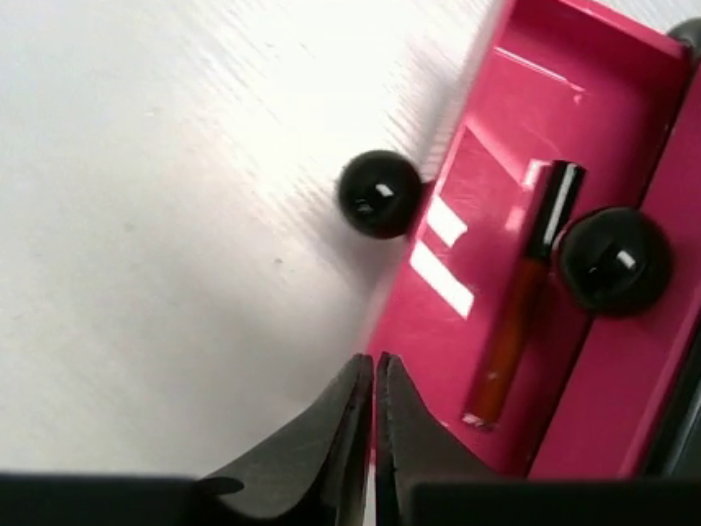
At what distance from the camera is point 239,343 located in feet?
1.02

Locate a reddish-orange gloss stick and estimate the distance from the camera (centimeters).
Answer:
(517, 322), 23.2 centimeters

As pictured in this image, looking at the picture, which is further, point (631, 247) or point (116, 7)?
point (116, 7)

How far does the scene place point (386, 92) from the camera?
31.2cm

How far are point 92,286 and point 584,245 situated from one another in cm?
23.5

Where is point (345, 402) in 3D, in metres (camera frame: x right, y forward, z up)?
(-0.001, 0.111, -0.024)

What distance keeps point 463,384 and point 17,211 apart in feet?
0.72

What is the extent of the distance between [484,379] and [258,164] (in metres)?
0.15

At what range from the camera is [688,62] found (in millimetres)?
210

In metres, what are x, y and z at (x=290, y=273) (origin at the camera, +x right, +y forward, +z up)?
(-0.028, 0.312, -0.005)

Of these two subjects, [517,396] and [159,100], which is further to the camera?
[159,100]

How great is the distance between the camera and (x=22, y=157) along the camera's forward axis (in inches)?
12.15

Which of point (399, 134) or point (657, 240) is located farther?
point (399, 134)

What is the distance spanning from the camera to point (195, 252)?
0.31 meters

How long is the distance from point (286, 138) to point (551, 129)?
0.423 ft

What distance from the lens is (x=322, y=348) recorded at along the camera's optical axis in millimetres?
312

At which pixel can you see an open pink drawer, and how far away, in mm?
(476, 208), 237 mm

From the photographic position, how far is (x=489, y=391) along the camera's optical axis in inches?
9.15

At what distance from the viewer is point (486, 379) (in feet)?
0.77
